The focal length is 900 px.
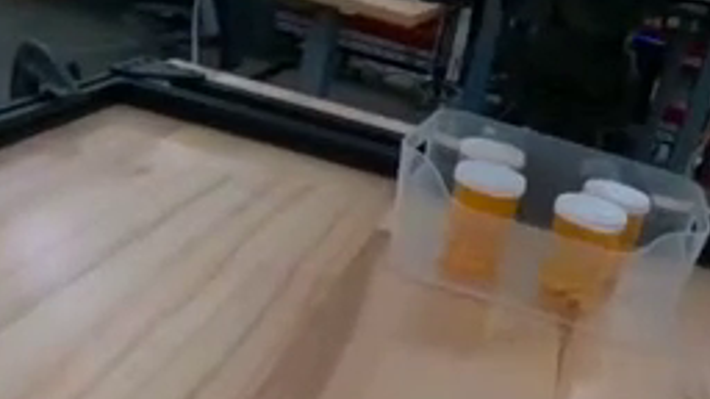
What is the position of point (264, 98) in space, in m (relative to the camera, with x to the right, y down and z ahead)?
(-0.075, -0.086, 0.832)

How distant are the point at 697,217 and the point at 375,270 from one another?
0.689 ft

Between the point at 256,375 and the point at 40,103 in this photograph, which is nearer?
the point at 256,375

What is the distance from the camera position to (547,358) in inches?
19.27

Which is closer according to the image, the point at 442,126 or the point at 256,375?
the point at 256,375

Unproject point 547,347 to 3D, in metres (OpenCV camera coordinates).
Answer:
(0.111, 0.085, 0.501)

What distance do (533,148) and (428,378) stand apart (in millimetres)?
238

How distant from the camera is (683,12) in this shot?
51.8 centimetres

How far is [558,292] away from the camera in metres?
0.539

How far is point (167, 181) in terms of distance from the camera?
2.063 ft

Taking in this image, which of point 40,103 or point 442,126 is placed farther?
point 40,103

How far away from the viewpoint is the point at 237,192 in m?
0.640

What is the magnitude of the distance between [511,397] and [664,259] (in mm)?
156

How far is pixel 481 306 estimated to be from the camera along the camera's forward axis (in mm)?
539

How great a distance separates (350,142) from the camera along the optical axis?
2.476 feet

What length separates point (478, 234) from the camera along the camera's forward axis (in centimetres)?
54.1

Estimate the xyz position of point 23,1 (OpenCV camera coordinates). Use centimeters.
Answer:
(-151.9, -90.4, 467.0)

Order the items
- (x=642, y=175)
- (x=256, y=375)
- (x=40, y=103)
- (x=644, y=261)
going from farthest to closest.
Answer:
(x=40, y=103) > (x=642, y=175) > (x=644, y=261) > (x=256, y=375)

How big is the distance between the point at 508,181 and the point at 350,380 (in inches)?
7.36

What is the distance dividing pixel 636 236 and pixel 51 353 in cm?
36.0

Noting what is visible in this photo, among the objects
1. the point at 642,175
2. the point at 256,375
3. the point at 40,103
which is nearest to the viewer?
the point at 256,375

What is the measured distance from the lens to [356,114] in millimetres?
870

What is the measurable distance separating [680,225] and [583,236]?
0.109m
